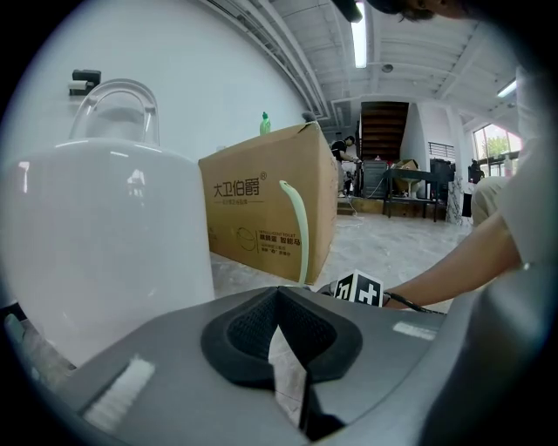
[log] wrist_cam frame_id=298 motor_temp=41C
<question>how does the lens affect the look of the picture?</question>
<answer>it's a wide fisheye shot, with curved distortion and dark rounded corners.</answer>
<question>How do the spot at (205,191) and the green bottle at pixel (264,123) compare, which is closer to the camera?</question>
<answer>The green bottle at pixel (264,123)</answer>
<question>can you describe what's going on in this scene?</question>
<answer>it's a fisheye view from a gripper inside a bright room with a pale floor and an exposed ceiling. a glossy white object and a large cardboard box sit close by on the left, and someone's arm reaches in from the right. further back there's some dark furniture, a staircase and a person.</answer>
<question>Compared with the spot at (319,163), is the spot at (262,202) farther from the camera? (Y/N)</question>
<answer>Y</answer>
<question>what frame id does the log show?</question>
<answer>the log shows frame id 298.</answer>
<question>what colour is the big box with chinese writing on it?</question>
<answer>brown cardboard</answer>
